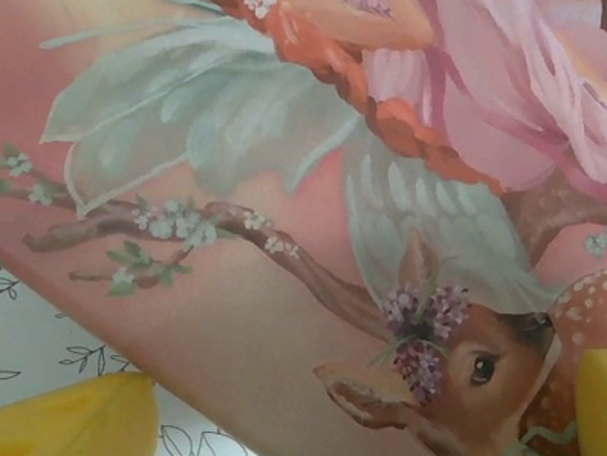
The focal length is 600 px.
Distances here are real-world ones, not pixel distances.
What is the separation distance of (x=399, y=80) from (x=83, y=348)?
121mm

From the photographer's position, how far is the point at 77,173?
0.304 ft

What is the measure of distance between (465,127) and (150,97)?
52 mm

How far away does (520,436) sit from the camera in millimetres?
87

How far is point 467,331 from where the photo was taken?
0.294 feet

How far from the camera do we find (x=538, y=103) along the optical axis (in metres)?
0.097

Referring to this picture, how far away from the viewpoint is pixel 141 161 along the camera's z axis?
0.307 ft

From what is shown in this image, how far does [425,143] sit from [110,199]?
0.050 meters

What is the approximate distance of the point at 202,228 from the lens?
0.092m

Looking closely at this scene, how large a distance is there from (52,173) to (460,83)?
6.7cm

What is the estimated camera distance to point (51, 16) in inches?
3.86

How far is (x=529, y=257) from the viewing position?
0.301 ft

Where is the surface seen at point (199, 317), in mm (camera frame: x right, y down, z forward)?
(-15, 13, 89)

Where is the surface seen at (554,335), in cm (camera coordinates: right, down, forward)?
(3.8, 1.6, 8.9)

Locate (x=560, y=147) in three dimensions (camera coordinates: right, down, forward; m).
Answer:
(0.043, -0.013, 0.096)

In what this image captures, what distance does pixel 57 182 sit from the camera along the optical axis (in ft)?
0.303

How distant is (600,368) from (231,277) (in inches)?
2.18

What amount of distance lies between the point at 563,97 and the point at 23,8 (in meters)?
0.092
